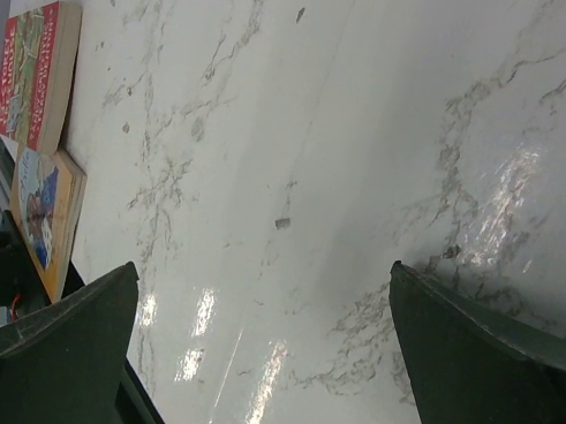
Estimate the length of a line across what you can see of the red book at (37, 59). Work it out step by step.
Real size: about 12.9 cm
Opposite edges: (24, 145), (46, 5)
Size in pixels = sqrt((46 - 24)^2 + (145 - 5)^2) = 142 px
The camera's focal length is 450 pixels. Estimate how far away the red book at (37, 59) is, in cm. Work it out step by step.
Distance = focal length * real size / size in pixels = 450 * 12.9 / 142 = 40.9 cm
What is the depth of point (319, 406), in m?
0.179
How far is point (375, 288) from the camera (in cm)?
16.1
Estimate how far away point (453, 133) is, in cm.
14.0
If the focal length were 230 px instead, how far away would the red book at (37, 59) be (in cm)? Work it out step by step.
Distance = focal length * real size / size in pixels = 230 * 12.9 / 142 = 20.9 cm
